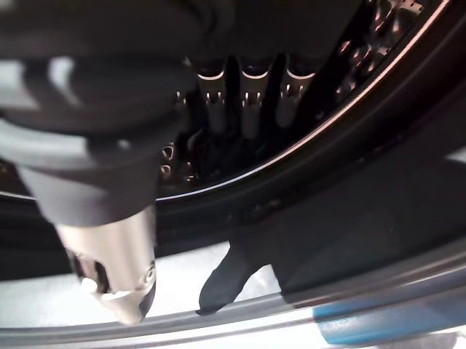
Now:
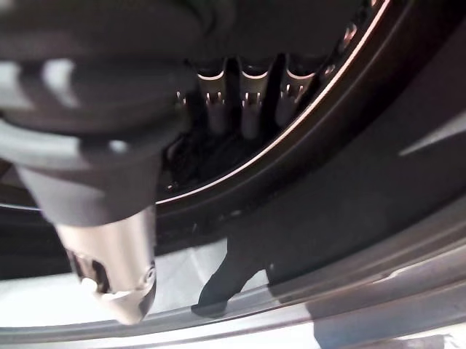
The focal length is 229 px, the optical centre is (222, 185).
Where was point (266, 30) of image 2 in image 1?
on the gripper
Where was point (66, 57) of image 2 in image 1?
on the gripper
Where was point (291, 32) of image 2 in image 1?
on the gripper
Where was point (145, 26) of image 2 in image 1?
on the gripper
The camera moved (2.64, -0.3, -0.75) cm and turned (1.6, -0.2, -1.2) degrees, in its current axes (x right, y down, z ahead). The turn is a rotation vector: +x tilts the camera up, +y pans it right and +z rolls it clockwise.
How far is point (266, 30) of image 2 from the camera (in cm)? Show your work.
In image 1: it moves with the camera, so can't triangulate
Depth ≈ 6.3 cm
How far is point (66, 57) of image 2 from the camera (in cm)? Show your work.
In image 1: it moves with the camera, so can't triangulate
Depth ≈ 3.9 cm
